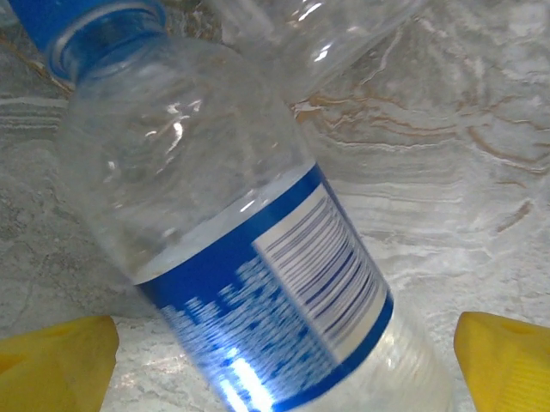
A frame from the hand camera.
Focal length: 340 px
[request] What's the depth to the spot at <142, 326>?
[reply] ~11.4 cm
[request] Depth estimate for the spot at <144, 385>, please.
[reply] ~11.4 cm
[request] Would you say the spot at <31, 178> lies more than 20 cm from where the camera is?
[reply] no
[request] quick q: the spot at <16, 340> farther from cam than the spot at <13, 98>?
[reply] no
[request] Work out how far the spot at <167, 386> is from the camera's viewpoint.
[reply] ~11.6 cm
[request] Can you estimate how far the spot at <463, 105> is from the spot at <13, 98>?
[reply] ~16.9 cm
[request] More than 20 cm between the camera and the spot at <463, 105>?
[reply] no
